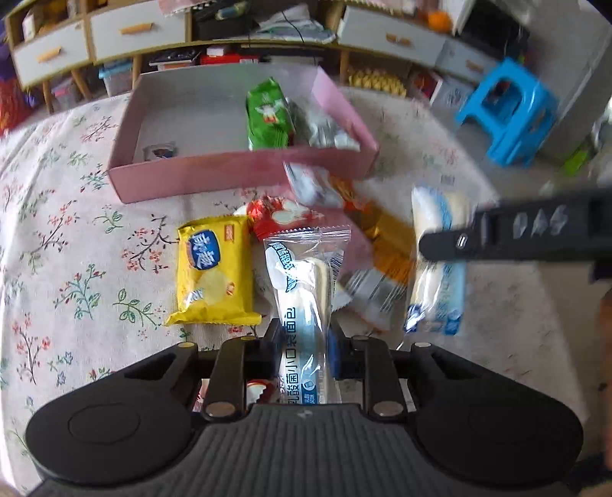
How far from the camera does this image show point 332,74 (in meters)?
1.03

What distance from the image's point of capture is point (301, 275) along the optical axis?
139 millimetres

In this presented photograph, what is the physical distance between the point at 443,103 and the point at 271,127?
51.11 inches

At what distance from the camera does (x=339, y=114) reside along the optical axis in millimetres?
307

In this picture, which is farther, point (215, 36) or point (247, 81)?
point (215, 36)

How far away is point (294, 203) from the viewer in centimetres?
20.6

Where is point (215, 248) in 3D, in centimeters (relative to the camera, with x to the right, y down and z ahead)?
(-6.0, -0.8, 18.6)

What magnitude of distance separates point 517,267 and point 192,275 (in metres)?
0.34

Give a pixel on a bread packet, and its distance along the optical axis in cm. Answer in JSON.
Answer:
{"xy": [302, 291], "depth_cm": 13.6}

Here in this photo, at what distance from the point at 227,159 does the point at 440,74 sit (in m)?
1.33

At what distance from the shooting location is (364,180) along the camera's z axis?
28.5 cm

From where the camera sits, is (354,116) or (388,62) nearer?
(354,116)

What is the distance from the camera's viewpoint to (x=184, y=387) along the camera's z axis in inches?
2.87

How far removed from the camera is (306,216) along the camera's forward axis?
0.659 ft

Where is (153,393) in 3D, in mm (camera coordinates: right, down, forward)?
(-39, 34, 60)

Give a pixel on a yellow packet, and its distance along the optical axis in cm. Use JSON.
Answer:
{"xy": [214, 275], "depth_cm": 17.5}

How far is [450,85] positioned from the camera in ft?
3.30

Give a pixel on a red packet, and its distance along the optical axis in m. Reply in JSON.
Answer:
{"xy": [279, 216], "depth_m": 0.196}

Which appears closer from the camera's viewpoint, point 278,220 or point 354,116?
point 278,220

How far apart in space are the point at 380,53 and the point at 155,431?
122.0 cm
